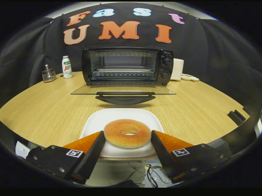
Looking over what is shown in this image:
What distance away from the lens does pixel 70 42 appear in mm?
772

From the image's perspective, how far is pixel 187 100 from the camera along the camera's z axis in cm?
33.0

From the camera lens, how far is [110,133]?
0.140 m

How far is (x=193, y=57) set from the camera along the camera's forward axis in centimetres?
84.8

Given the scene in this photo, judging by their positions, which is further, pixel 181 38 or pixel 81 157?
pixel 181 38

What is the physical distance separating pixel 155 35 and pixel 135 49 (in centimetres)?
70.4

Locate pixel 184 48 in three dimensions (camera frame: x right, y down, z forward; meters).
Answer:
(0.567, -0.602, 0.813)

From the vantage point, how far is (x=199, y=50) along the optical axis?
2.579ft

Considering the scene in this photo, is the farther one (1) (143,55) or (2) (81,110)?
(1) (143,55)

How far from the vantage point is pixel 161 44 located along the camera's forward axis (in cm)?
82.1

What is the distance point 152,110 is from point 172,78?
0.353 m

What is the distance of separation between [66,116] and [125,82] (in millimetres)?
274

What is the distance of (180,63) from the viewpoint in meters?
0.464

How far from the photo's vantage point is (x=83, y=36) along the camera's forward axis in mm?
749

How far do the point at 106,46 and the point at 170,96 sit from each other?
853 millimetres

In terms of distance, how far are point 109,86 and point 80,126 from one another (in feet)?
0.848

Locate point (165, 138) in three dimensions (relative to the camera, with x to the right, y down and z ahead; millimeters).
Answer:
(45, 60, 111)

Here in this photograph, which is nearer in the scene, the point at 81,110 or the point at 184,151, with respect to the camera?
the point at 184,151

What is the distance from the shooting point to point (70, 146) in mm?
84

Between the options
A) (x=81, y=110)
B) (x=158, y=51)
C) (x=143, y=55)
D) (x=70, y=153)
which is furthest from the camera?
(x=143, y=55)

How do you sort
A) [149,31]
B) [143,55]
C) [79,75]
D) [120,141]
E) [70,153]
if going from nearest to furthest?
[70,153] → [120,141] → [143,55] → [79,75] → [149,31]

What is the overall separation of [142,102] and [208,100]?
1.052ft

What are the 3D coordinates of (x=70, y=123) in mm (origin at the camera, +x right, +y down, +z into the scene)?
(-141, 69, 194)
